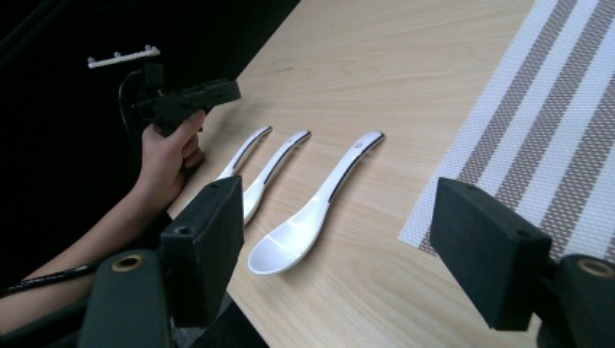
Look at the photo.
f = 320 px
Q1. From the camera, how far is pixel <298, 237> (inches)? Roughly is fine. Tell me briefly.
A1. Somewhere near 8 inches.

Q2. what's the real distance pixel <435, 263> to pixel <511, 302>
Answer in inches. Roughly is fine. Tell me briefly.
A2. 4 inches or so.

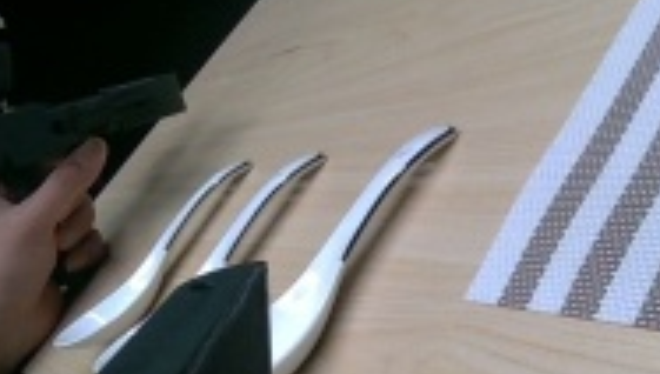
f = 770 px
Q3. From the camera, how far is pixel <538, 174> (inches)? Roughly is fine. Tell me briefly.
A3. Somewhere near 9 inches.

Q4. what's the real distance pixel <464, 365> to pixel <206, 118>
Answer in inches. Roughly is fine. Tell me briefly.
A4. 16 inches or so.

